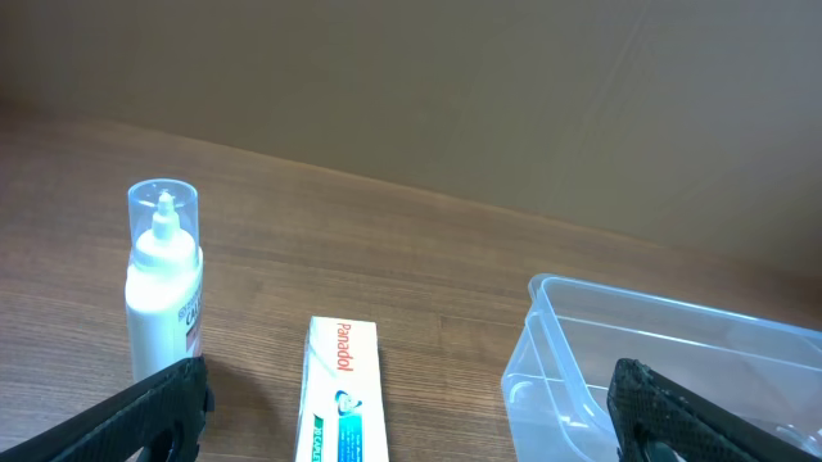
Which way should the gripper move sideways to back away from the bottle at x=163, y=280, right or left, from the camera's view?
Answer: Right
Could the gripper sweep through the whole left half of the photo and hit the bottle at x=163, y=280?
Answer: Yes
